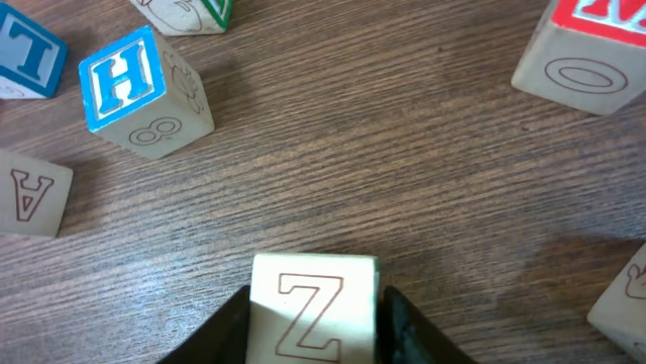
Q: If I want to set a napkin beside the animal-marked cube at pixel x=144, y=96 on the side facing the pale wooden cube at pixel x=315, y=289, which side of the animal-marked cube at pixel x=144, y=96 is that in the image, left or right? Return JSON.
A: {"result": "right"}
Q: From the camera's view, which of right or left makes the statement 'the animal-marked cube at pixel x=144, y=96 lies to the ___ of the pale wooden cube at pixel x=315, y=289' true? Return JSON.
A: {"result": "left"}
